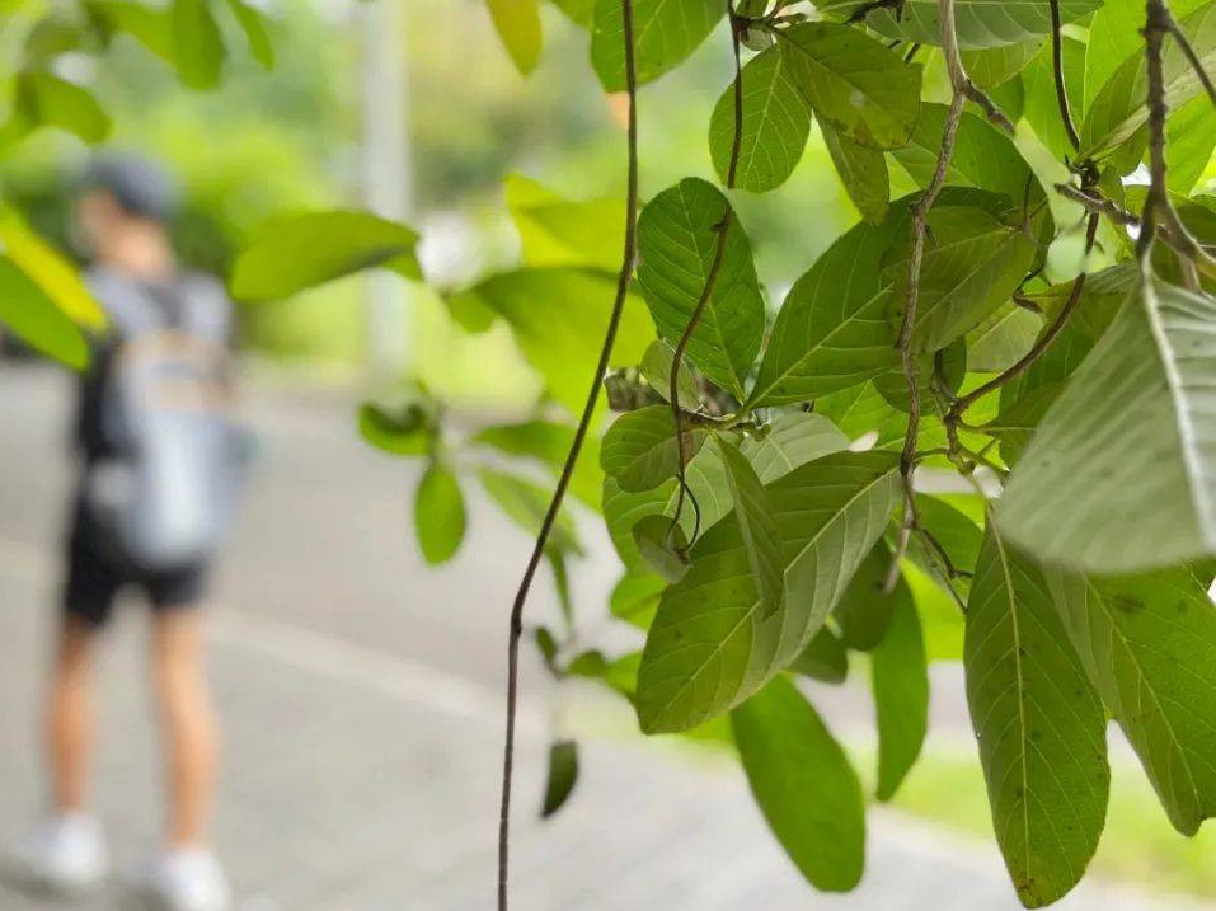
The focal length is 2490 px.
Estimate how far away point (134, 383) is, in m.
4.947
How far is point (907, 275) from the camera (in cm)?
160.3
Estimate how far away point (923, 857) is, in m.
4.947
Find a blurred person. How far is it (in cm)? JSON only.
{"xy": [136, 531], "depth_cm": 479.2}
